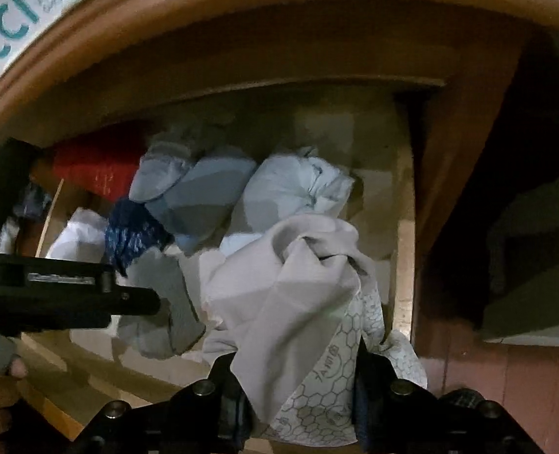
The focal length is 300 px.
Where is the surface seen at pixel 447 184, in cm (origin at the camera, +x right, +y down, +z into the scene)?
(11.2, -3.1, 18.0)

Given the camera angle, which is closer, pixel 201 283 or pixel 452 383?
pixel 201 283

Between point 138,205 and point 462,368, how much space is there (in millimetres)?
489

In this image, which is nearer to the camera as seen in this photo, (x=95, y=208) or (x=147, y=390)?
(x=147, y=390)

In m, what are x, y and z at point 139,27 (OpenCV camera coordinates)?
(-0.047, -0.066, 0.075)

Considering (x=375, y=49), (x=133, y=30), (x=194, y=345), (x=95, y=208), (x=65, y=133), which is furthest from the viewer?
(x=95, y=208)

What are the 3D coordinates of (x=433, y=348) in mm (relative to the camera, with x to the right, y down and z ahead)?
(234, 183, 392)

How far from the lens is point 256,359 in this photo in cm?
8.6

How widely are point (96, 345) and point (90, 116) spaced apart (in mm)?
240

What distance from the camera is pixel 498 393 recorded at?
13.03 inches

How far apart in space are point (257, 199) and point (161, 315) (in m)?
0.13

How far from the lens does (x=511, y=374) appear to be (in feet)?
1.10

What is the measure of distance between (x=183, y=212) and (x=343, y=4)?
0.673 ft

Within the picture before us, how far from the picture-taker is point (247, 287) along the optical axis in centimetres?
10.5

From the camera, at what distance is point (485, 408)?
2.27 inches

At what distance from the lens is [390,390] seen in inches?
2.88

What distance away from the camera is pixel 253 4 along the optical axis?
68 millimetres

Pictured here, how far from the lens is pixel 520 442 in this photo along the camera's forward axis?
4.1cm

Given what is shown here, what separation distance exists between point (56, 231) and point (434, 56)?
0.38 meters

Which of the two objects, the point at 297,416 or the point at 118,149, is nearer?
the point at 297,416

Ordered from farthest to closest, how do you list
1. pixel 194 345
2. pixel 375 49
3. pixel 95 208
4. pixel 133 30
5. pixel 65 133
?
pixel 95 208 > pixel 194 345 > pixel 65 133 > pixel 375 49 > pixel 133 30

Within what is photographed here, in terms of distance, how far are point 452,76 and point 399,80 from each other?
0.03m

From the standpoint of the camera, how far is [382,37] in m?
0.10
